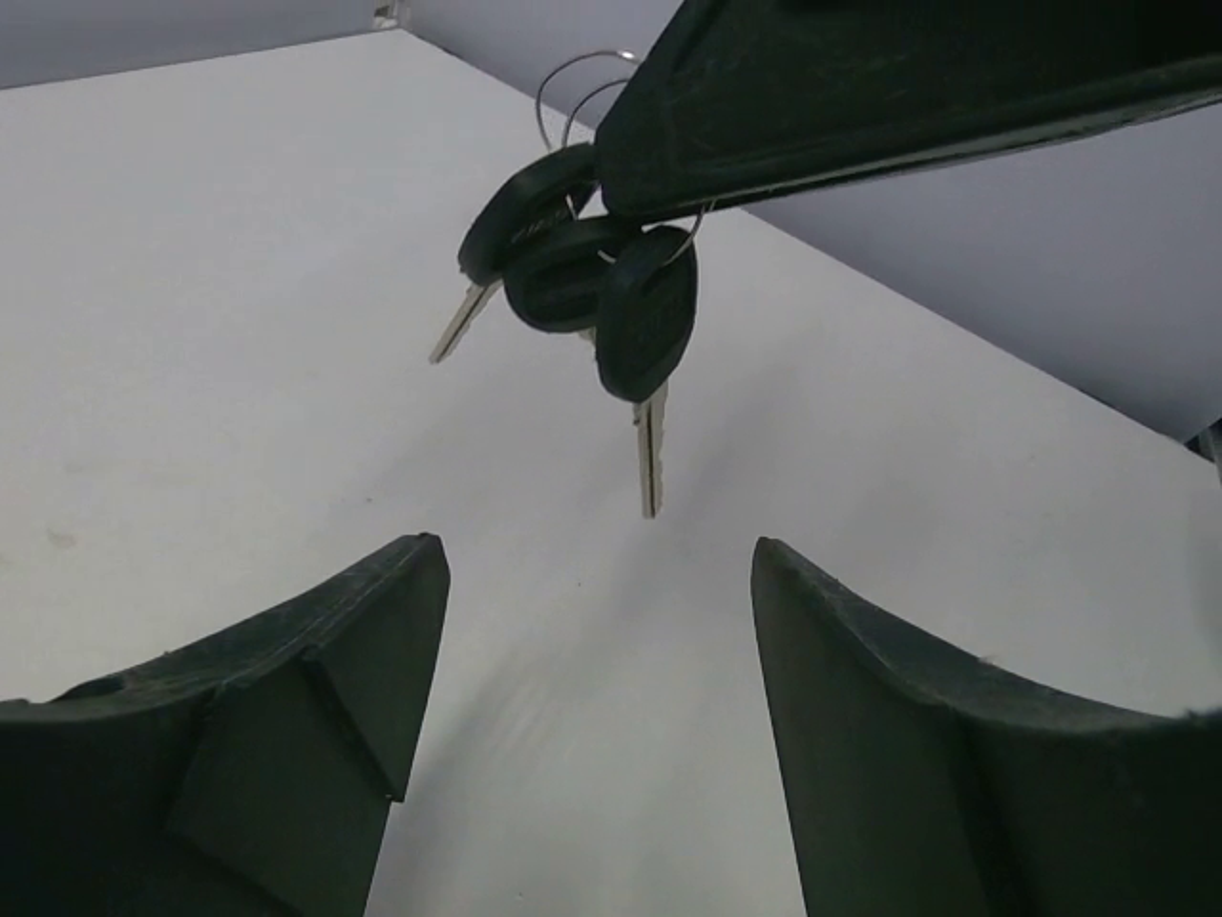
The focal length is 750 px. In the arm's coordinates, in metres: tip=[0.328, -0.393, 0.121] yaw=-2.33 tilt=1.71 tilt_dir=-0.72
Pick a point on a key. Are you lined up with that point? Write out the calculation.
Key: at (554, 277)
Spot straight below the gripper: (497, 780)
Error right in the image ~ -0.021 m (as if seen from straight overhead; perspective puts the point's pixel right of the landing spot)
Error up in the image ~ 0.012 m
Image right, in the arm's axes = (cos(yaw), sin(yaw)) = (cos(-2.33), sin(-2.33)) = (-0.688, -0.725)
Image up, in the arm's axes = (-sin(yaw), cos(yaw)) = (0.725, -0.688)
Move = error right * image right + error up * image up = -0.021 * (-0.688, -0.725) + 0.012 * (0.725, -0.688) = (0.023, 0.007) m
Goal = tip + move = (0.328, -0.393) + (0.023, 0.007) = (0.351, -0.386) m
Distance to move = sqrt(0.023**2 + 0.007**2) = 0.024 m
Lined up (within 0.02 m)? 0.024 >= 0.02, so no
